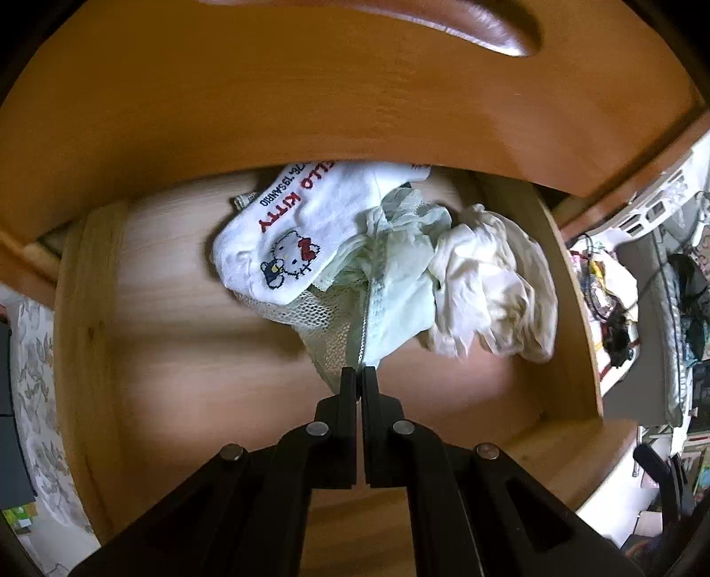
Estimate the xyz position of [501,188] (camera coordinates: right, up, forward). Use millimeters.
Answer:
(139, 110, 214)

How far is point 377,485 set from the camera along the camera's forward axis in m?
0.064

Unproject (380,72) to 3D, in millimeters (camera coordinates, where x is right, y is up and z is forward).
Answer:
(9, 75, 64)

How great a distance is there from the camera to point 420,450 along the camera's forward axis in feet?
0.215

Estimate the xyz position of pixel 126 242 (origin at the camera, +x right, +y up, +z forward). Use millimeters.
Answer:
(-174, 48, 149)

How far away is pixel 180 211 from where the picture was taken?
16.4 centimetres

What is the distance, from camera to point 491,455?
6.2 cm

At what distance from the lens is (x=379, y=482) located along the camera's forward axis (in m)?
0.065

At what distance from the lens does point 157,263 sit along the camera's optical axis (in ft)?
0.503

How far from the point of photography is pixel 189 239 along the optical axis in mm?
162

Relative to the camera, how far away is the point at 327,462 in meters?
0.070

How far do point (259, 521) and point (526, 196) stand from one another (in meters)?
0.268

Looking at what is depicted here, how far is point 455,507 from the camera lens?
0.146 ft
